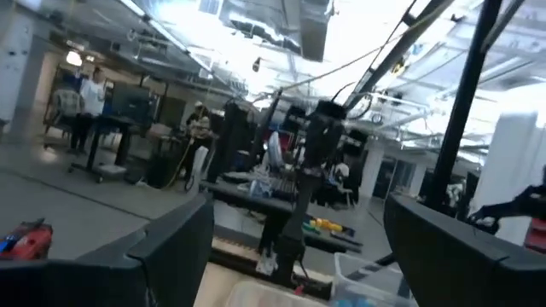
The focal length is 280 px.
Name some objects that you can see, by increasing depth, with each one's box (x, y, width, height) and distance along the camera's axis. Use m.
1. clear plastic bin: [330, 253, 86, 54]; 0.667 m
2. yellow tool: [310, 218, 33, 15]; 1.462 m
3. red object: [0, 223, 53, 37]; 1.507 m
4. white column: [473, 111, 73, 135]; 3.870 m
5. black computer monitor: [465, 171, 14, 27]; 4.311 m
6. white column: [0, 5, 34, 116]; 4.532 m
7. black desk: [69, 116, 68, 66]; 4.633 m
8. black computer monitor: [111, 84, 43, 40]; 4.650 m
9. white column: [409, 164, 18, 31]; 4.803 m

